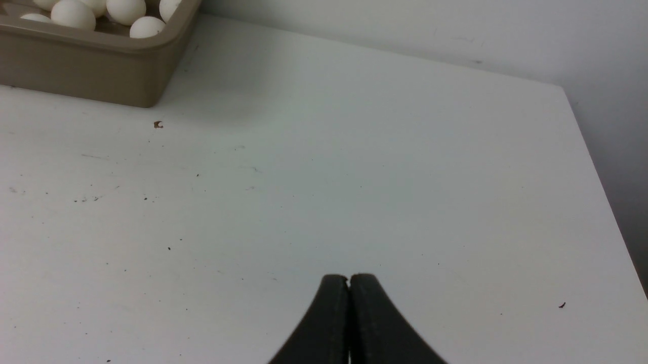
The bin at (100, 71) is at a depth of 394 millimetres.
Out of the surface at (77, 330) and the scrap at (157, 125), the one further from the camera is the scrap at (157, 125).
In this image, the depth of the surface at (285, 323) is roughly 322 millimetres.
In the comparison between the surface at (166, 294) and the surface at (23, 143), the closer to the camera is the surface at (166, 294).
The estimated distance from the scrap at (157, 125) to the bin at (100, 71) is 64 millimetres.
Measured from the camera, the surface at (68, 125) is 409 millimetres away.
The estimated depth of the surface at (276, 91) from the camera is 491 millimetres.
The surface at (441, 67) sits 578 millimetres from the camera.
